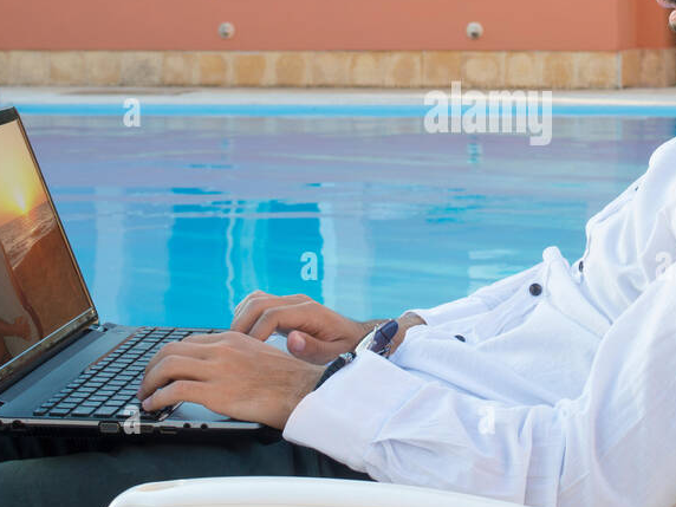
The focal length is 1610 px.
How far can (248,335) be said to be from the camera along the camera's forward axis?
2195mm

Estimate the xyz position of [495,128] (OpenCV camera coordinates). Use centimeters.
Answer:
(130, -103, 1319)

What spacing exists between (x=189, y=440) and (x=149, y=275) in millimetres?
5252

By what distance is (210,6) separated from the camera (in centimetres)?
1696

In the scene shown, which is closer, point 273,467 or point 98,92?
point 273,467

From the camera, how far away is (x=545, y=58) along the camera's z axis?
1611 cm

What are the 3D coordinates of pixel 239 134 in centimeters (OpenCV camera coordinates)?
(-76, -93, 1254)

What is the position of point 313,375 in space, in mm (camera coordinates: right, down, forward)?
(-27, 139, 1859)

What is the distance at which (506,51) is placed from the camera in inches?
639

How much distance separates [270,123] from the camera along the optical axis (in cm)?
1331

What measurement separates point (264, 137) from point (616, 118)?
120 inches

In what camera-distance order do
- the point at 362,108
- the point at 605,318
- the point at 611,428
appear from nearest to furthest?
1. the point at 611,428
2. the point at 605,318
3. the point at 362,108

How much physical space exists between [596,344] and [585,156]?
29.3ft

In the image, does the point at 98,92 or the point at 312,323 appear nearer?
the point at 312,323

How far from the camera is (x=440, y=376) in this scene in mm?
1974

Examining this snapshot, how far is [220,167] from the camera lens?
1070 cm

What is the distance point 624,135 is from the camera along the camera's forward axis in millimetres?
12078

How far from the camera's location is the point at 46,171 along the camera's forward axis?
1038 cm

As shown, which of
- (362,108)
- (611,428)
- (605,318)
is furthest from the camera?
(362,108)

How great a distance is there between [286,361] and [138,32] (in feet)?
51.4

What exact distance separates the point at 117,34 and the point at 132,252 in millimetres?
9972

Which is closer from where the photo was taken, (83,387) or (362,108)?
(83,387)

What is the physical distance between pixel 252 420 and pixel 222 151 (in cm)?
972
